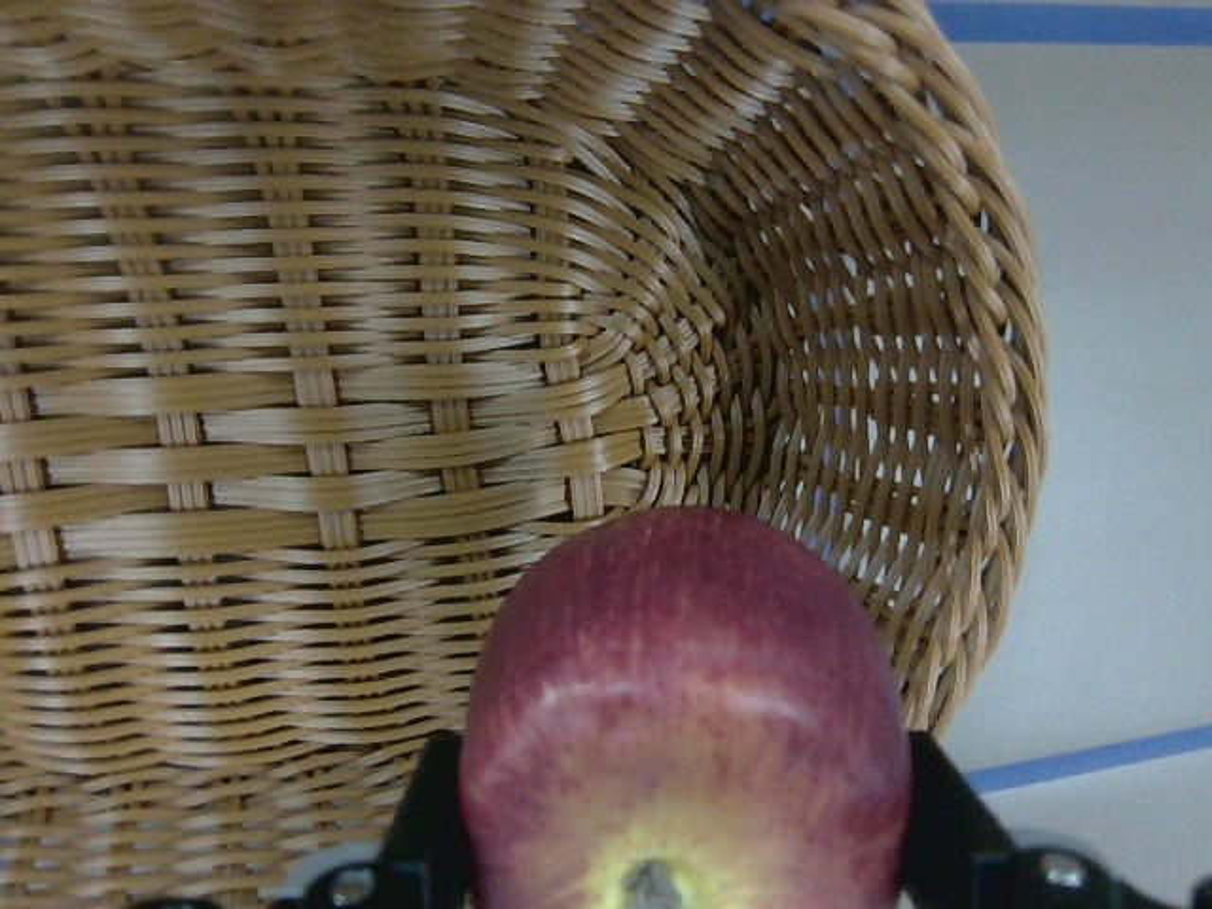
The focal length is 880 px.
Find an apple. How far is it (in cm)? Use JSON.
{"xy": [688, 739], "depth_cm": 11.6}
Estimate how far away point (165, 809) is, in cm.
22.1
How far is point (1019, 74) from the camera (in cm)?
24.6
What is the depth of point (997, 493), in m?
0.193
